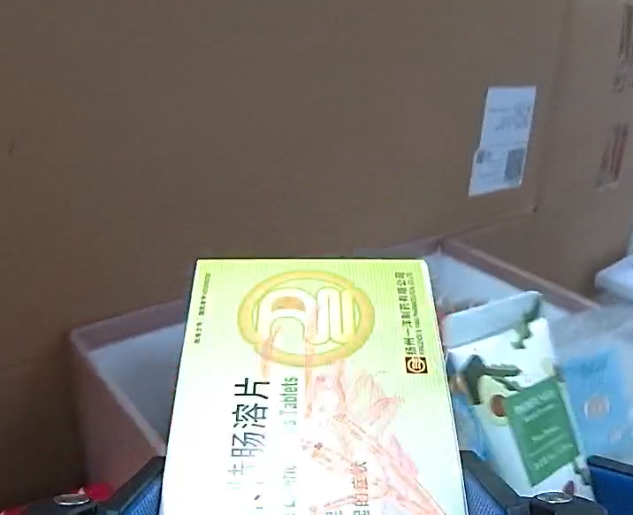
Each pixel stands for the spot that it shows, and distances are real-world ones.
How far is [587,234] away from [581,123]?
0.515 feet

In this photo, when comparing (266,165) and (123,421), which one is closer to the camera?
(123,421)

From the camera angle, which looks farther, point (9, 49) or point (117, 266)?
point (117, 266)

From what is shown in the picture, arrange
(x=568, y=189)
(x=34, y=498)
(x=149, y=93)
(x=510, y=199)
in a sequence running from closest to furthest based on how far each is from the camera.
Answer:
(x=149, y=93), (x=34, y=498), (x=510, y=199), (x=568, y=189)

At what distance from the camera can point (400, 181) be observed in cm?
46.4

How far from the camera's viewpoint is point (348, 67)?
39.7 centimetres

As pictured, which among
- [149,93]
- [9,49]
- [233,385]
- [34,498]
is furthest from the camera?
[34,498]

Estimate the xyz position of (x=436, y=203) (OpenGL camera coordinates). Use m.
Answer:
(0.091, 0.042, -0.499)

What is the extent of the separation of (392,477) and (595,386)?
0.822ft

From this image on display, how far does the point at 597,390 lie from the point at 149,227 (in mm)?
258

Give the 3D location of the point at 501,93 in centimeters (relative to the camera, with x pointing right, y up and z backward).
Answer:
(14.8, 13.3, -50.7)

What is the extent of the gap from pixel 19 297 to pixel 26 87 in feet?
0.346

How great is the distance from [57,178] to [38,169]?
1.1cm

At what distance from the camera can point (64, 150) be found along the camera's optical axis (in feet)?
0.992

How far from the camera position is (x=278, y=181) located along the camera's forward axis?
1.296ft

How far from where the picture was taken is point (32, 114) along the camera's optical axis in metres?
0.285

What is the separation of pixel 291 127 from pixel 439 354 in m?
0.261

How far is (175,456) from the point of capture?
126 millimetres

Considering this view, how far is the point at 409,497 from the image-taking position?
0.120 metres

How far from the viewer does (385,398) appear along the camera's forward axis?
0.137m

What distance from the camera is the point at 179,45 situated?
0.322 meters

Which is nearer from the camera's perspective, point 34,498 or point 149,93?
point 149,93

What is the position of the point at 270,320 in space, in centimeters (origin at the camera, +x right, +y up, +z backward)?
(-1.1, -1.5, -15.2)
